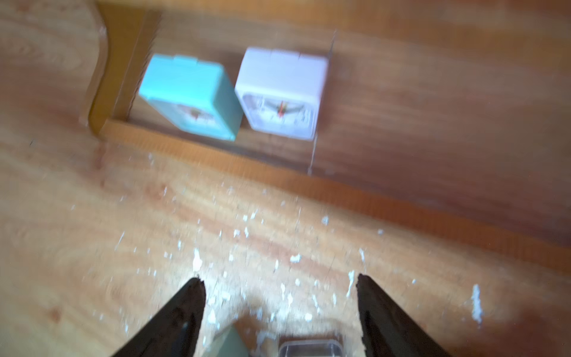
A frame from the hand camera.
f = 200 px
| grip width for the white square clock seen at x=280, y=82 | 5.8 centimeters |
| distance from camera to the white square clock seen at x=280, y=82 | 13.4 centimeters |
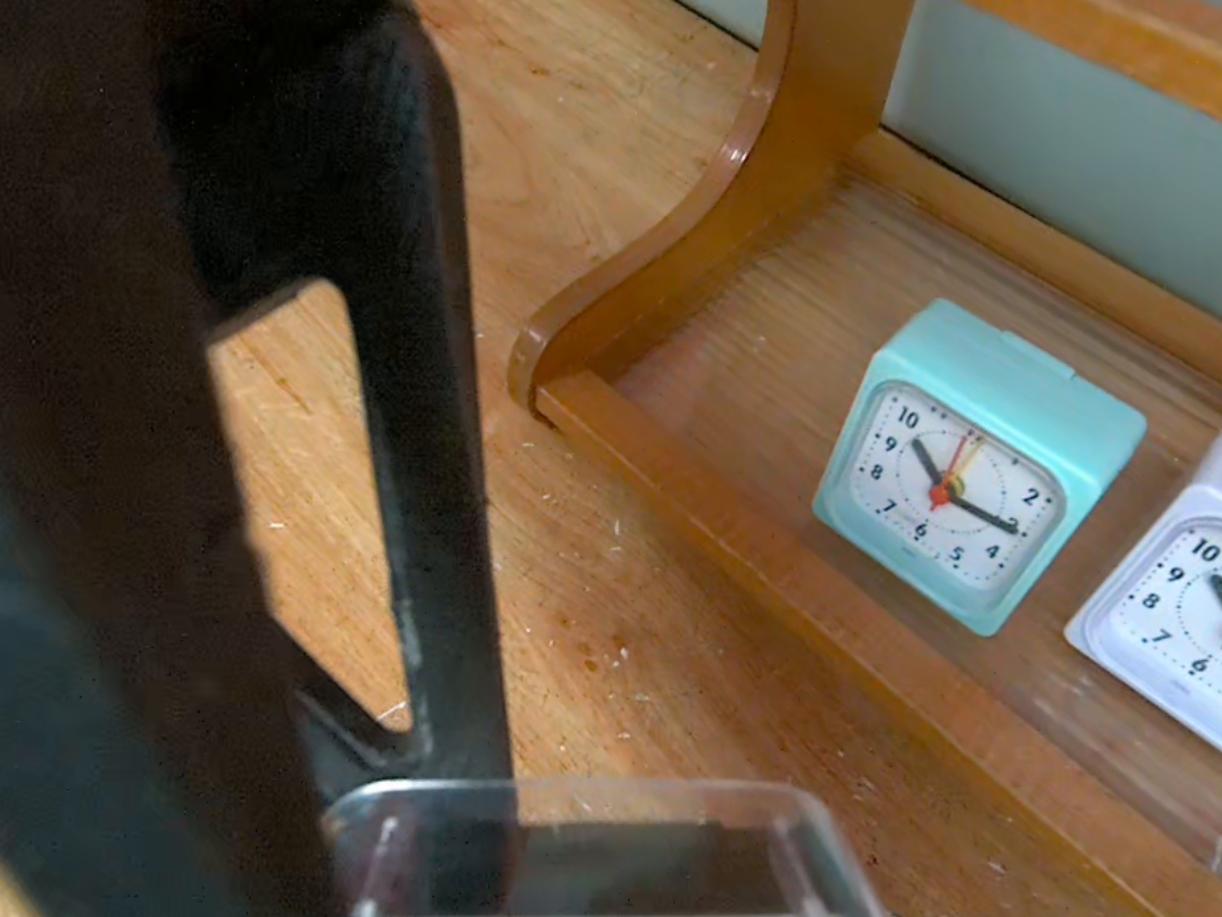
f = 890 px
| grip width for the teal clock seen at x=977, y=456 | 5.9 centimeters |
| distance from camera to the teal clock seen at x=977, y=456 | 21.6 centimeters |
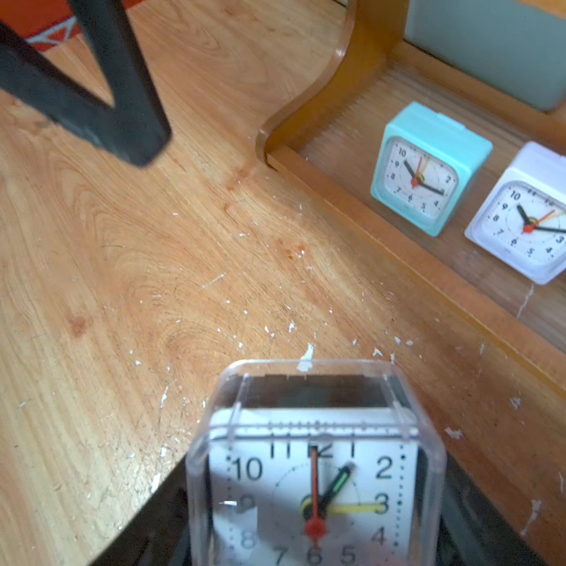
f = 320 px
| distance from camera to the teal clock seen at x=433, y=156 | 19.1 centimeters |
